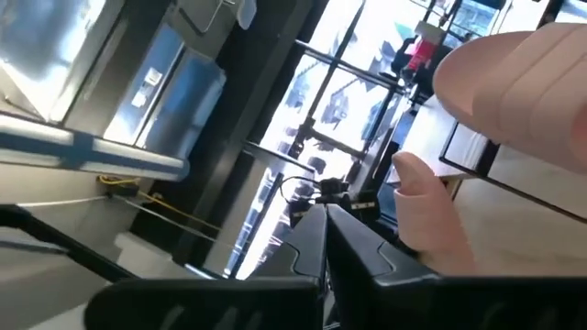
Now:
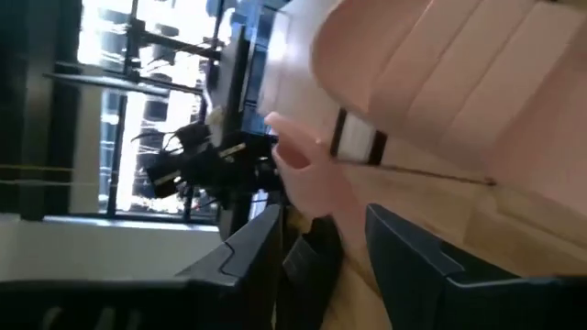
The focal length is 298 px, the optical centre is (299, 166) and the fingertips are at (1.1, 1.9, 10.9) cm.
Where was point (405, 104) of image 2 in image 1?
[497, 100]
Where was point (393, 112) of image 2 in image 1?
[489, 111]
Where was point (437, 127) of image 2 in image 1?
[525, 112]
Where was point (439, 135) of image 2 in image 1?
[528, 121]
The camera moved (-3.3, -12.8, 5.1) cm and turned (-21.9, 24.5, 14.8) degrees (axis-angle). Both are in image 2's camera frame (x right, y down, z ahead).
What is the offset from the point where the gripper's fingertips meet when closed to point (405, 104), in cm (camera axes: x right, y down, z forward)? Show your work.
Match in image 1: (497, 100)
Lens distortion: small
Corrected for the turn = (497, 100) rotated by (21.9, -24.5, -14.8) degrees = (329, -51)
Shift in y = -51 - 104 = -155 px
Pixels from centre = -51 - 166 = -217 px
Depth = (focal length * move down - pixels from centre * move ahead) / shift = (298 * (-12.8) - (-217) * 5.1) / (-155) = (-3814.4 - (-1106.7)) / (-155) = -2707.7 / (-155) = 17.5 cm
Right of the camera = (x - centre x) * depth / focal length = (405 - 299) * 17.5 / 298 = 6.2 cm
Down from the camera = (y - centre y) * depth / focal length = (104 - 166) * 17.5 / 298 = -3.6 cm
From the fingertips = (right, down, depth) - fingertips = (6.2, -3.6, 17.5) - (1.1, 1.9, 10.9) = (5.1, -5.5, 6.6) cm
Between the fingers? no
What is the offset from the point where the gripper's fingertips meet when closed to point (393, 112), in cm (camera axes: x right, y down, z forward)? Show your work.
Match in image 1: (489, 111)
Lens distortion: small
Corrected for the turn = (489, 111) rotated by (21.9, -24.5, -14.8) degrees = (324, -37)
Shift in y = -37 - 112 = -149 px
Pixels from centre = -37 - 166 = -203 px
Depth = (focal length * move down - pixels from centre * move ahead) / shift = (298 * (-12.8) - (-203) * 5.1) / (-149) = (-3814.4 - (-1035.3)) / (-149) = -2779.1 / (-149) = 18.7 cm
Right of the camera = (x - centre x) * depth / focal length = (393 - 299) * 18.7 / 298 = 5.9 cm
Down from the camera = (y - centre y) * depth / focal length = (112 - 166) * 18.7 / 298 = -3.4 cm
From the fingertips = (right, down, depth) - fingertips = (5.9, -3.4, 18.7) - (1.1, 1.9, 10.9) = (4.8, -5.3, 7.8) cm
Between the fingers? no
